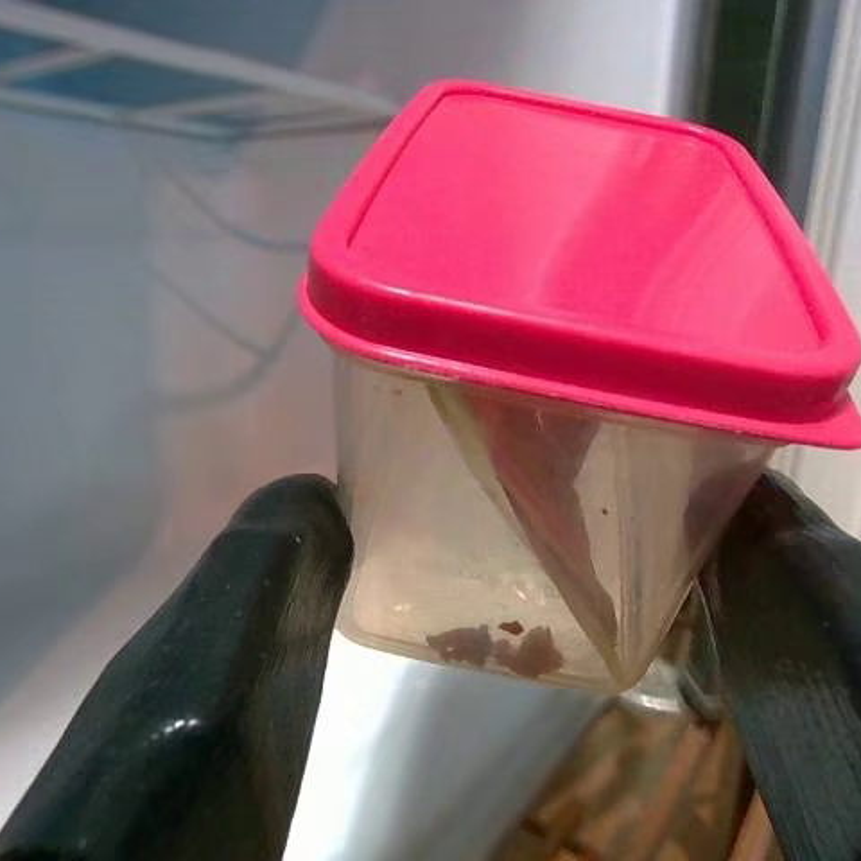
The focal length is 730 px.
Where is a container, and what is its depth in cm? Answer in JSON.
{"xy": [576, 309], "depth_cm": 7.2}
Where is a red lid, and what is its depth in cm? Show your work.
Location: (528, 243)
Edges: (333, 204), (840, 304)
Size in the image = √((840 − 333)² + (304 − 204)²) = 517 px
Real size ≈ 5.9 cm
Depth = focal length × real size ÷ size in the image = 730 × 5.9 ÷ 517 = 8.3 cm
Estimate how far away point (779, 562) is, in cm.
8.0
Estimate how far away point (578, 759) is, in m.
0.272
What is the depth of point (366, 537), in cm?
10.1
